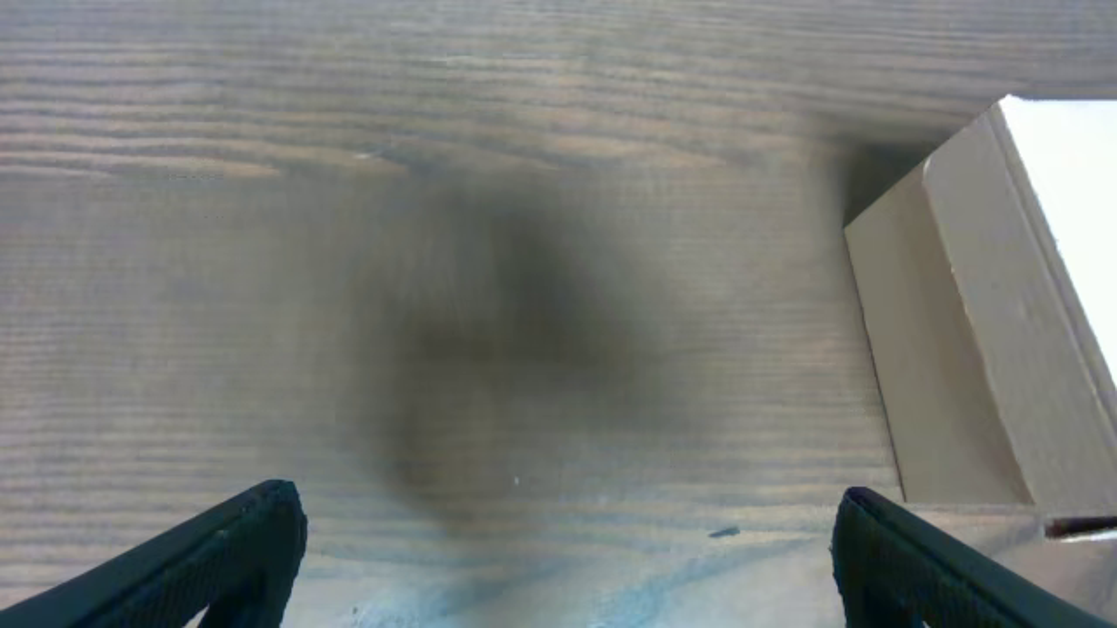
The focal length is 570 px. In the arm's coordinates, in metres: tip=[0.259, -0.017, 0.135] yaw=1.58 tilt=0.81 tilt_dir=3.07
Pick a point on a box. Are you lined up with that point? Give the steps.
Box: pixel (983, 245)
Spot straight below the gripper: (530, 519)
Gap right in the picture ≈ 0.155 m
Gap up in the picture ≈ 0.092 m
Picture right, in the arm's axes = (cos(yaw), sin(yaw)) = (cos(1.58), sin(1.58)) = (-0.009, 1.000)
Picture up, in the arm's axes = (-sin(yaw), cos(yaw)) = (-1.000, -0.009)
Move = gap right · picture right + gap up · picture up = 0.155 · (-0.009, 1.000) + 0.092 · (-1.000, -0.009) = (-0.093, 0.154) m
Goal = tip + move = (0.259, -0.017) + (-0.093, 0.154) = (0.166, 0.137) m
Length of the move = √((-0.093)² + 0.154²) = 0.180 m
Lined up (within 0.02 m)? 0.180 ≥ 0.02, so no
